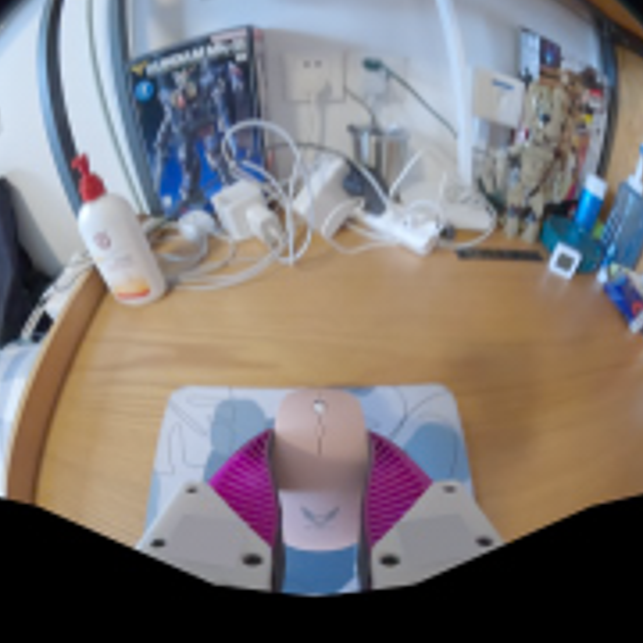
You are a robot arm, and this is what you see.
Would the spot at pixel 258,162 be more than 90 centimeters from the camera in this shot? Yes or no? No.
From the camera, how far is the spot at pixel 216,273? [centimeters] Approximately 38.9 centimeters.
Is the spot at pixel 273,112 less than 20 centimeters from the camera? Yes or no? No.
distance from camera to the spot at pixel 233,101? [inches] Its depth is about 13.2 inches.
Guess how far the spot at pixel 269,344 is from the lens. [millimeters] Its depth is about 312 millimeters.
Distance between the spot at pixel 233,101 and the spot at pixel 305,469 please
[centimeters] It's about 43.2 centimeters.
